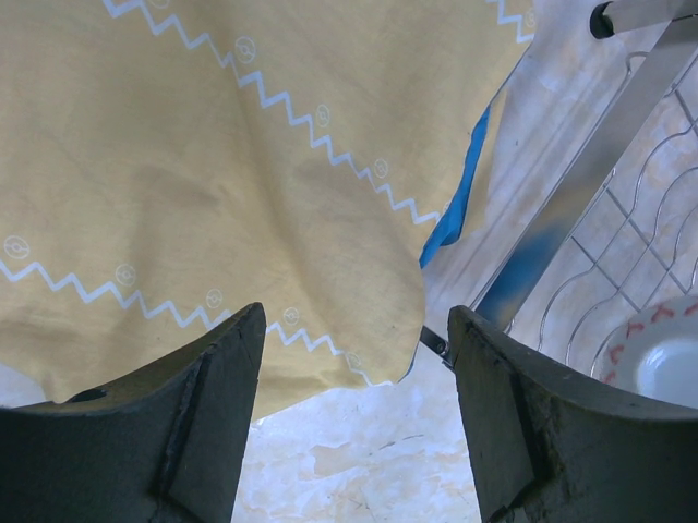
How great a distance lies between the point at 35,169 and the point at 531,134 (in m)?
0.30

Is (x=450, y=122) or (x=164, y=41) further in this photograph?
(x=450, y=122)

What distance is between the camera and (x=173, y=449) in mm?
77

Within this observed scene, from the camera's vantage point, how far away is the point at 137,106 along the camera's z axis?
0.661ft

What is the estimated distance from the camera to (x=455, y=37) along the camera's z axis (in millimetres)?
243

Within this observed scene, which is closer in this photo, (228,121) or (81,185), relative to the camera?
(81,185)

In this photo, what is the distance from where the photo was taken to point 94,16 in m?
0.19

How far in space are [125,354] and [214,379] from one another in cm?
14.7

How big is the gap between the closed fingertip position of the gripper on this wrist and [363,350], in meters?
0.10

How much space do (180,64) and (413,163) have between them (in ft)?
0.44

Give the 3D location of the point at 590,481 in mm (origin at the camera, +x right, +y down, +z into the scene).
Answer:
(34, 32, 61)

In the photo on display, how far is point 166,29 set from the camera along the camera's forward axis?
20.0cm

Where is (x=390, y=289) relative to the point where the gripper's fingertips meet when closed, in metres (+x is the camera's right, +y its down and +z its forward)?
(0.019, -0.004, 0.086)

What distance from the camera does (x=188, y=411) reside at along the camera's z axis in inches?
3.31

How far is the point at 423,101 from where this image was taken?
0.25 metres

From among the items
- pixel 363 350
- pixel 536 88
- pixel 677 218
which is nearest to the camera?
pixel 363 350

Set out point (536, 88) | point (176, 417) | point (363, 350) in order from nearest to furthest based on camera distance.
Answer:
point (176, 417) < point (363, 350) < point (536, 88)

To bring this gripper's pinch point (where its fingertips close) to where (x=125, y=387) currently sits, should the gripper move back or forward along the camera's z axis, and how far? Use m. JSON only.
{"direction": "back", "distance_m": 0.069}

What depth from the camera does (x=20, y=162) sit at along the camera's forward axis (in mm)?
190

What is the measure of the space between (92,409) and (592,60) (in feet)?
1.23

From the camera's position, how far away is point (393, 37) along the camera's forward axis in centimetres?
24.1

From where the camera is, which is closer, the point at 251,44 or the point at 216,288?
the point at 251,44

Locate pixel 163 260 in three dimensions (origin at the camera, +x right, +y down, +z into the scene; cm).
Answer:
(-9.7, -0.1, 21.6)

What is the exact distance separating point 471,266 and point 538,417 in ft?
0.82

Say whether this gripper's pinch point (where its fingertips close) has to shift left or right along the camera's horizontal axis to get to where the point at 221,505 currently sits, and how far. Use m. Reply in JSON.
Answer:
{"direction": "left", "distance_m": 0.034}

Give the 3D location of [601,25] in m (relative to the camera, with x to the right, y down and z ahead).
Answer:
(0.178, -0.171, 0.304)

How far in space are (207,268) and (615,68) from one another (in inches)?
13.09
